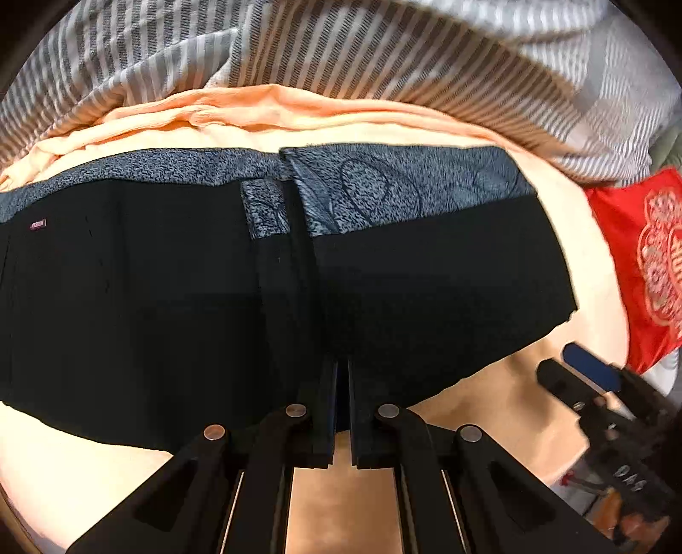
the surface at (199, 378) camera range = 12 cm.
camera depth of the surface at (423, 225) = 14 cm.
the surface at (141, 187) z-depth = 13 cm.
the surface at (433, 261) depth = 13 cm.
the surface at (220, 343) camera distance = 13 cm.
